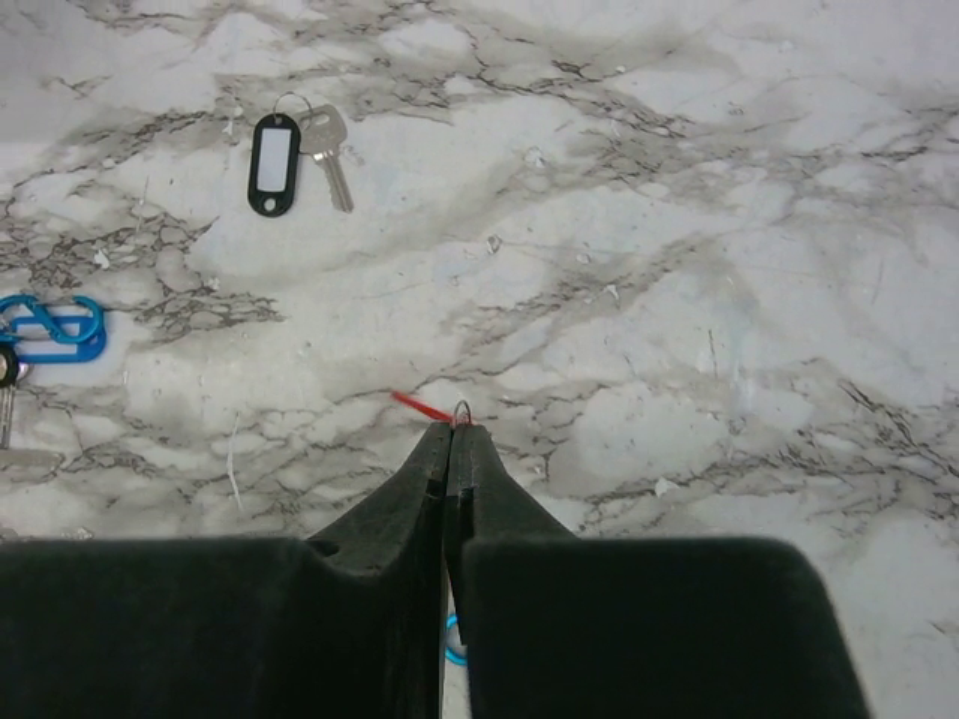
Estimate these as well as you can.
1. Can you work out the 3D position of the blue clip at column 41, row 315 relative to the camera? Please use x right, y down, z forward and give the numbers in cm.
-20.1, -2.1, 26.5
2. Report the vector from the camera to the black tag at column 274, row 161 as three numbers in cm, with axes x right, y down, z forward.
-9.7, -9.4, 27.4
